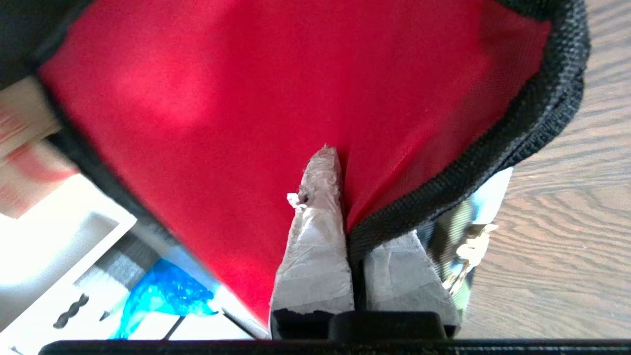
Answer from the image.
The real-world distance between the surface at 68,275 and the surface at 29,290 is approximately 0.075m.
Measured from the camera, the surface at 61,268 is 0.646m away.
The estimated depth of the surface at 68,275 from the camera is 0.626m.
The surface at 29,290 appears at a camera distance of 0.620m.
